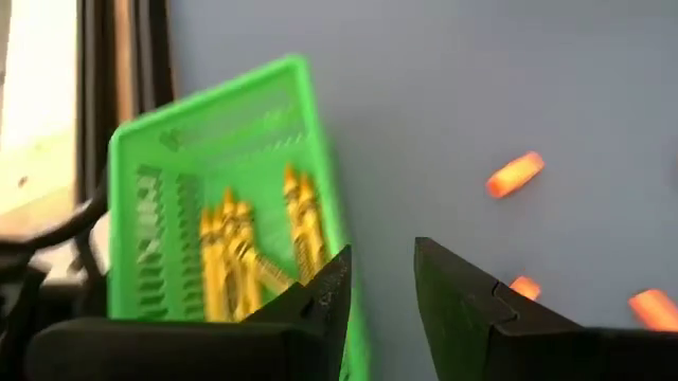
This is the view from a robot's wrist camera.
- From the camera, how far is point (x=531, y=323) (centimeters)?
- Around 6 cm
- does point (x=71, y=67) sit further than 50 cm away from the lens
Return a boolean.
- False
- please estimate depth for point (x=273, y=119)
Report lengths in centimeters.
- Around 19 cm
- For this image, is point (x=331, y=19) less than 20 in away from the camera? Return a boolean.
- True
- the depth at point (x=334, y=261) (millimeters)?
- Around 85 mm
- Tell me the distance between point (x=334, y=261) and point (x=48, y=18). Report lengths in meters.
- Around 0.43 m
